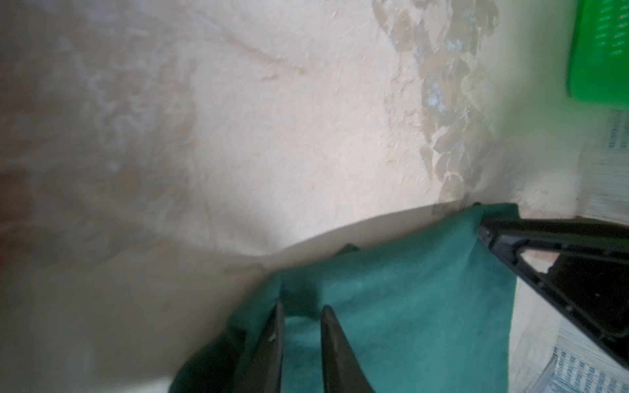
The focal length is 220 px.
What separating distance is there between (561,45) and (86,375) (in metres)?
0.42

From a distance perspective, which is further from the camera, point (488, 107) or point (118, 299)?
point (488, 107)

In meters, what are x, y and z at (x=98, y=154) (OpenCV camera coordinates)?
(-0.061, -0.010, 0.066)

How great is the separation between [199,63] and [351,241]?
0.340ft

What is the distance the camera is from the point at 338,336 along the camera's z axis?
0.242ft

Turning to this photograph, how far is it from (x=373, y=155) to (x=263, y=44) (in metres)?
0.07

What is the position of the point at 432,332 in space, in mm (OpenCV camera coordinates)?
(89, 91, 151)

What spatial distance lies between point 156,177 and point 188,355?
68 millimetres

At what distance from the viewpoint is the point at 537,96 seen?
0.22 meters

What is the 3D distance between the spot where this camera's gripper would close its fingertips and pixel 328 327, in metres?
0.02

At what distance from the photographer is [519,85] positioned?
19.6cm

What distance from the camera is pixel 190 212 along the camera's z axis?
0.08 metres

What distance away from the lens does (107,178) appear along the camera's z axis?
0.07 m

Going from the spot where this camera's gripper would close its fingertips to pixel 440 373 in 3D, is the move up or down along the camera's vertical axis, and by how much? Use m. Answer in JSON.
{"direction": "down", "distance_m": 0.076}

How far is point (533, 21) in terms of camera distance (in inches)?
7.46

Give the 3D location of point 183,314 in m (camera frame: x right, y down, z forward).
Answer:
(-0.046, 0.045, 0.085)

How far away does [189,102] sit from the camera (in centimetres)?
7.5

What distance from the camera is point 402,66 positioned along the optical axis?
0.12 meters

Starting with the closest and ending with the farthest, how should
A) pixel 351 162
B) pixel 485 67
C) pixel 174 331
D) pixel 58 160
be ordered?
pixel 58 160, pixel 174 331, pixel 351 162, pixel 485 67

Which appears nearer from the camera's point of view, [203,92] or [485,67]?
[203,92]

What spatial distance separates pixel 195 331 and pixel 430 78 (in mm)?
176

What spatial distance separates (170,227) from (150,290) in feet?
0.07

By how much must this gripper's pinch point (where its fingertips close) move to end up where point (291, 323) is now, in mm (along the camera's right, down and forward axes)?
(-5, 4, 3)

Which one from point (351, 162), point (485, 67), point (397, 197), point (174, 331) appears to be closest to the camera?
point (174, 331)

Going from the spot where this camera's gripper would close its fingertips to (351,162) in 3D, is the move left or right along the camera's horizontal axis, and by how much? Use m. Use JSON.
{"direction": "right", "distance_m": 0.026}

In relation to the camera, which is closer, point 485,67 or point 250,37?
point 250,37

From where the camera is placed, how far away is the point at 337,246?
119mm
